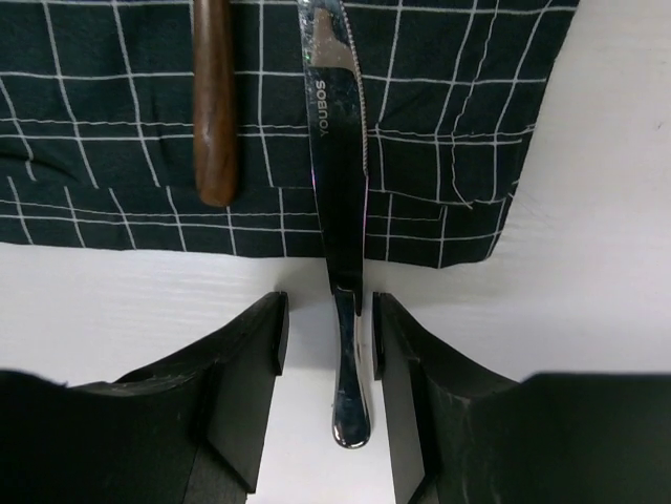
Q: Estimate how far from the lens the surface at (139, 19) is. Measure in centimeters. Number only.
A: 9.8
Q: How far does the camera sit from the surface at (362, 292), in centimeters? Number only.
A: 14.1
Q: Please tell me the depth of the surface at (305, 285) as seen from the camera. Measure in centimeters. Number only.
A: 14.7
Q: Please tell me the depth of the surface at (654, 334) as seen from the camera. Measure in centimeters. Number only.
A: 15.5
